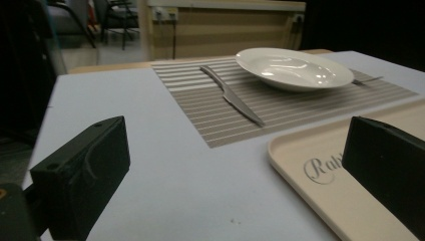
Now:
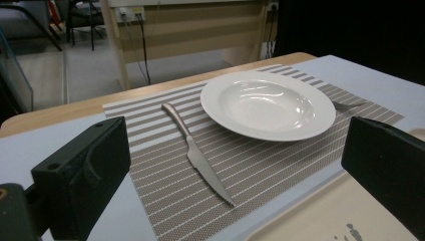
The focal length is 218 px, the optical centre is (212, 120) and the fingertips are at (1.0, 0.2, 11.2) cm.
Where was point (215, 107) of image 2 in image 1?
[247, 66]
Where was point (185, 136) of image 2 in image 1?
[221, 86]
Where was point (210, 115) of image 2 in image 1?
[245, 69]
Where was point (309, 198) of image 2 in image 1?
[326, 125]
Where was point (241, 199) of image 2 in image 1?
[268, 124]
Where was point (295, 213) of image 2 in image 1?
[314, 133]
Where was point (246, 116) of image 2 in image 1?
[273, 76]
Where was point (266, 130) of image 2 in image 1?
[290, 83]
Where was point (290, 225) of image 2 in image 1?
[309, 140]
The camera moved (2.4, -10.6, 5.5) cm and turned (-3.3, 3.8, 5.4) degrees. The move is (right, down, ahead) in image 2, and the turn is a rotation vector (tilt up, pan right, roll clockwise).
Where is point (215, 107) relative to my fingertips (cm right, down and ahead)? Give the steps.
Same point in image 1: (247, 66)
Lens distortion: small
Corrected for the turn = (247, 66) rotated by (3.3, -3.8, -5.4) degrees = (227, 51)
Shift in y = 51 - 107 = -56 px
Pixels from centre = 51 - 120 = -69 px
Depth = (focal length * move down - pixels from centre * move ahead) / shift = (218 * (-10.6) - (-69) * 5.5) / (-56) = (-2310.8 - (-379.5)) / (-56) = -1931.3 / (-56) = 34.5 cm
Right of the camera = (x - centre x) * depth / focal length = (215 - 212) * 34.5 / 218 = 0.5 cm
Down from the camera = (y - centre y) * depth / focal length = (107 - 120) * 34.5 / 218 = -2.1 cm
Offset = (right, down, depth) - fingertips = (0.5, -2.1, 34.5) - (1.0, 0.2, 11.2) = (-0.5, -2.3, 23.3) cm
Between the fingers? no
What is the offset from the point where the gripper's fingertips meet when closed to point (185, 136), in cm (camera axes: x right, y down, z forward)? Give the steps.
Same point in image 1: (221, 86)
Lens distortion: small
Corrected for the turn = (221, 86) rotated by (3.3, -3.8, -5.4) degrees = (203, 73)
Shift in y = 73 - 136 = -63 px
Pixels from centre = 73 - 120 = -47 px
Depth = (focal length * move down - pixels from centre * move ahead) / shift = (218 * (-10.6) - (-47) * 5.5) / (-63) = (-2310.8 - (-258.5)) / (-63) = -2052.3 / (-63) = 32.6 cm
Right of the camera = (x - centre x) * depth / focal length = (185 - 212) * 32.6 / 218 = -4.0 cm
Down from the camera = (y - centre y) * depth / focal length = (136 - 120) * 32.6 / 218 = 2.4 cm
Offset = (right, down, depth) - fingertips = (-4.0, 2.4, 32.6) - (1.0, 0.2, 11.2) = (-5.0, 2.2, 21.4) cm
Between the fingers? no
